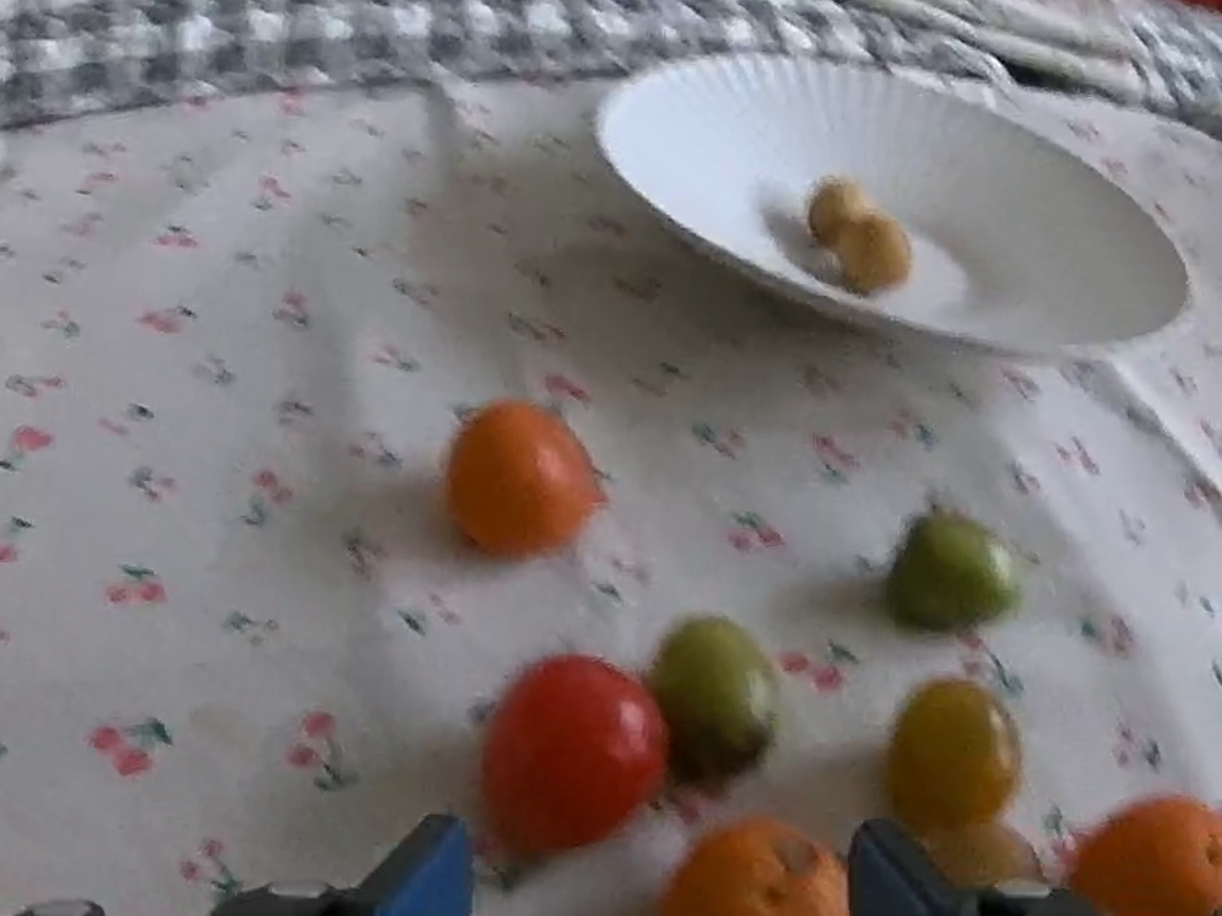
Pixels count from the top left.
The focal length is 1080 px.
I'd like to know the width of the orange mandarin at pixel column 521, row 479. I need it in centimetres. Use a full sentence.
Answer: Width-wise, the orange mandarin at pixel column 521, row 479 comes in at 3.5 cm.
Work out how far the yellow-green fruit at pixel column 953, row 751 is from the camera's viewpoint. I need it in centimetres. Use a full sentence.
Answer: The yellow-green fruit at pixel column 953, row 751 sits 21.0 cm from the camera.
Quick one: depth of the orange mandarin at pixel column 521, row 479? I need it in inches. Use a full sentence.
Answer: The camera is separated from the orange mandarin at pixel column 521, row 479 by 9.5 in.
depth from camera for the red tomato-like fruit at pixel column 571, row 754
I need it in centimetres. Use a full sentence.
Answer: The distance between the lens and the red tomato-like fruit at pixel column 571, row 754 is 18.8 cm.
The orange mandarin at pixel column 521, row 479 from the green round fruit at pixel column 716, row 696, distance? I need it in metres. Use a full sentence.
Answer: The distance from the orange mandarin at pixel column 521, row 479 to the green round fruit at pixel column 716, row 696 is 0.069 m.
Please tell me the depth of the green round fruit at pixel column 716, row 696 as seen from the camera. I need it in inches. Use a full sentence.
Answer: The green round fruit at pixel column 716, row 696 sits 8.3 in from the camera.
